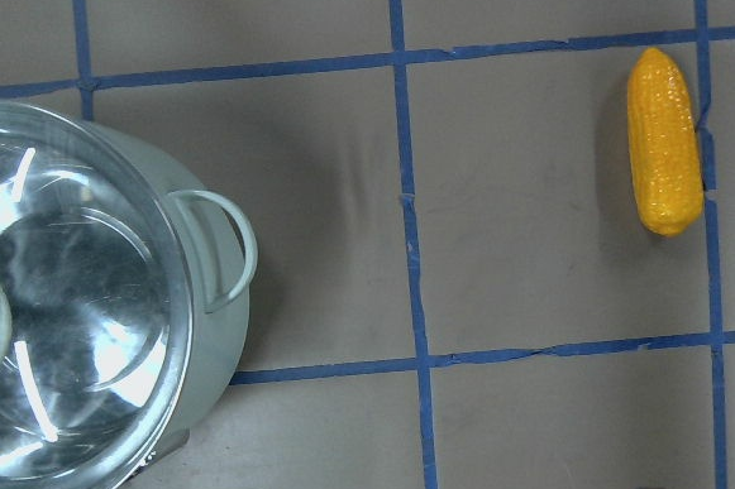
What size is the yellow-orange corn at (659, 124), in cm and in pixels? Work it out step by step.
Physical span ~ 14.0 cm
Edge pixels: (650, 48), (674, 235)
Span in the image = sqrt((674 - 650)**2 + (235 - 48)**2) = 189 px
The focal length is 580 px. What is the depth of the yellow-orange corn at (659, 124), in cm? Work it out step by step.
Distance from the camera = focal length * physical span / span in the image = 580 * 14.0 / 189 = 43.0 cm
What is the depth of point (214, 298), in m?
0.348
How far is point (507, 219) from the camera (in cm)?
46.0
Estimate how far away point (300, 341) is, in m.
0.465
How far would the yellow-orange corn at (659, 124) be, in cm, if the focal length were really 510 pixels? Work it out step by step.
Distance from the camera = focal length * physical span / span in the image = 510 * 14.0 / 189 = 37.8 cm
